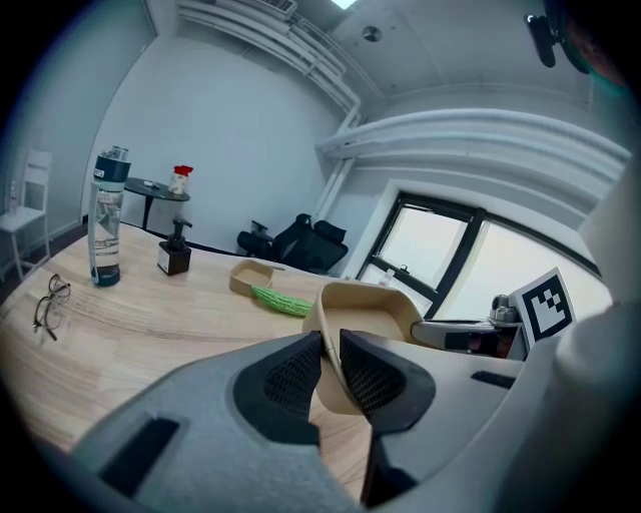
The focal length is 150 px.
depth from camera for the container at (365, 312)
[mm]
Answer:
180 mm
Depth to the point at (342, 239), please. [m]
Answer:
1.413 m
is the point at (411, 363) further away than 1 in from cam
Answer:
Yes
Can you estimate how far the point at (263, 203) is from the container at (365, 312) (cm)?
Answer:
204.0 cm
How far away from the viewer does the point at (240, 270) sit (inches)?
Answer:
18.5 in
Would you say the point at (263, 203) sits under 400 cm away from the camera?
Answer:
Yes
